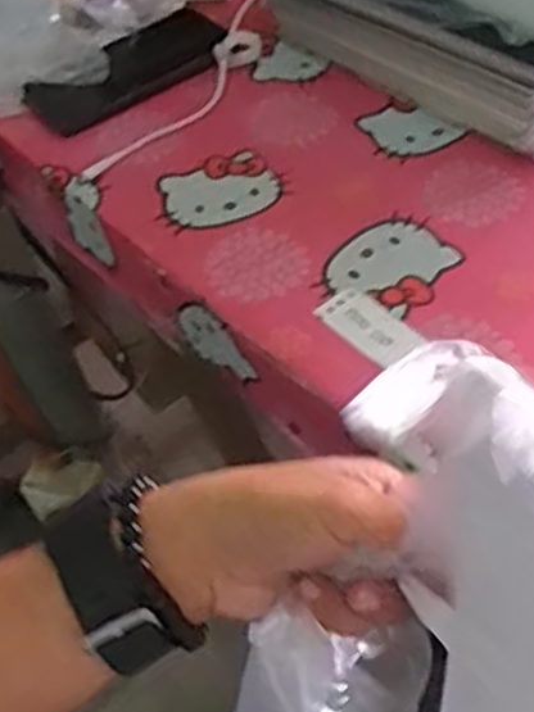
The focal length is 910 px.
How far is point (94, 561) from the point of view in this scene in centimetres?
33.4

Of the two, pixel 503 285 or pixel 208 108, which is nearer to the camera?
pixel 503 285

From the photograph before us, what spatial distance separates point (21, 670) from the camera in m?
0.34

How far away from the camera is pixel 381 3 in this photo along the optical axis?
0.65m

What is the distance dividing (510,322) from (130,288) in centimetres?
27.6

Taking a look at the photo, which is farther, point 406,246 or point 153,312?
point 153,312

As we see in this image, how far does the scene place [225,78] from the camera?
0.72 m

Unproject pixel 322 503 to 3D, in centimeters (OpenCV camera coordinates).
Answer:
(2.0, 5.2, 32.3)

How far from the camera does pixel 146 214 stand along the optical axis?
62.2cm

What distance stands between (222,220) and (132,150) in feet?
0.37

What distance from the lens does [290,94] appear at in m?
0.70

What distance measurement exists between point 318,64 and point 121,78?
0.16 m

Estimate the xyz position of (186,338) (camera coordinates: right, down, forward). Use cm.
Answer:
(-5.3, -1.3, 63.1)

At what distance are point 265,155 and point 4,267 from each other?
1.078ft

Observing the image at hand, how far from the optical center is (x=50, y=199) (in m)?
0.71

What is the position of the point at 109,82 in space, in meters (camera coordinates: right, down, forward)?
(-0.121, -0.215, 0.727)

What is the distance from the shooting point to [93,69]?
0.73 m

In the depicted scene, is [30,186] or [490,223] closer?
[490,223]

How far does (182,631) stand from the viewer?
0.35 m

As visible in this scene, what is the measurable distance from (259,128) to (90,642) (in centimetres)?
43.9

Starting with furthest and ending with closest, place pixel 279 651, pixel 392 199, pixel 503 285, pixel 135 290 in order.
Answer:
1. pixel 135 290
2. pixel 392 199
3. pixel 503 285
4. pixel 279 651

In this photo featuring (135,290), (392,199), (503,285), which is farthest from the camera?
(135,290)
